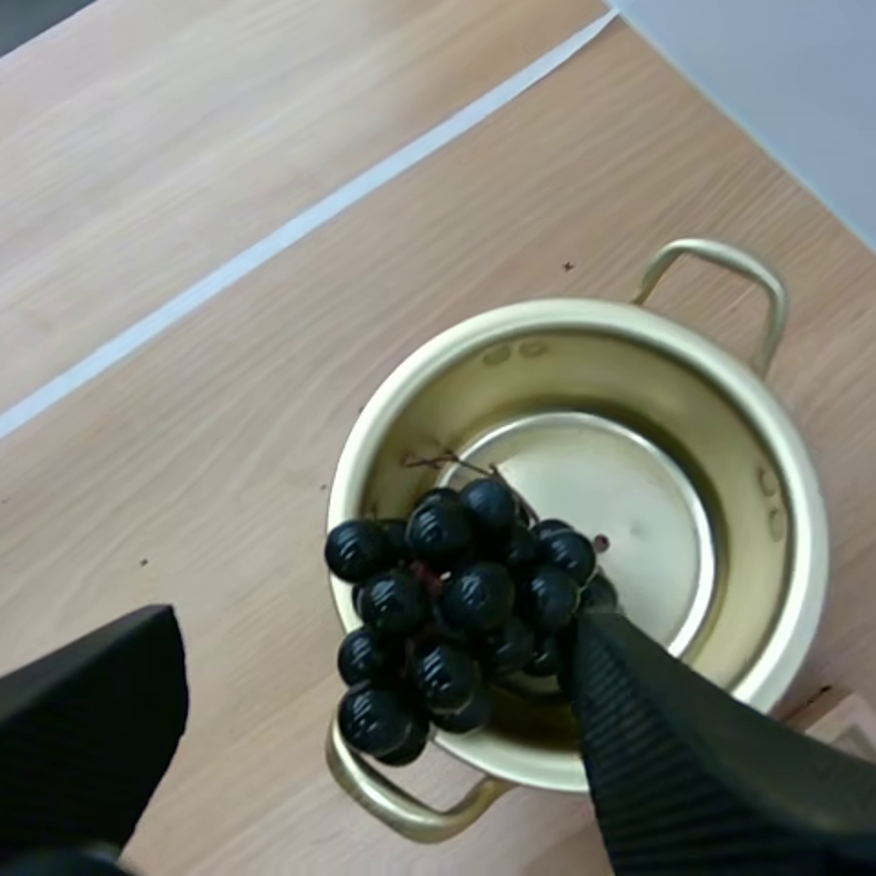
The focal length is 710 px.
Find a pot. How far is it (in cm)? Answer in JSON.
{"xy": [630, 429], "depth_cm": 31.0}
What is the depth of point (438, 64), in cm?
38.9
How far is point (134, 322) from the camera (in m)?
0.360
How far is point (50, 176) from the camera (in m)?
0.394
